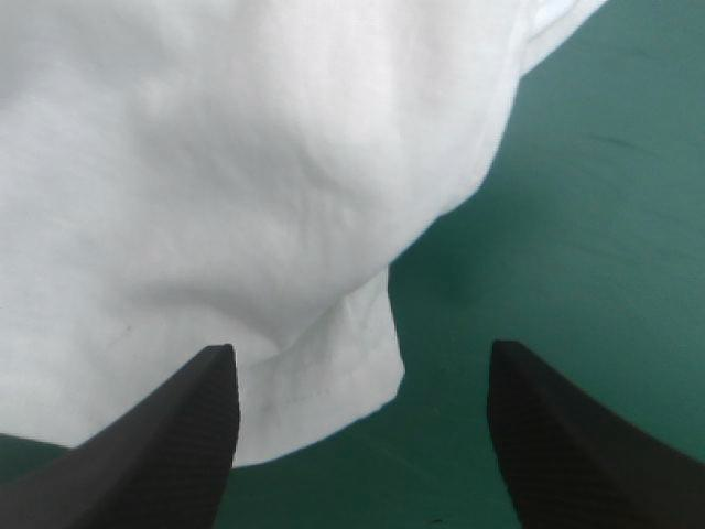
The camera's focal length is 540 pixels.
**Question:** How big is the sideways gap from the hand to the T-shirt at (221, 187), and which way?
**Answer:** left: 3.2 cm

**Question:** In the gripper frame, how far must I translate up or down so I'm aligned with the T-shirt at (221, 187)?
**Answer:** up: 3.9 cm

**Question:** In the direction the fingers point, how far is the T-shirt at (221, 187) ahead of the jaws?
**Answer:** about 2.1 cm

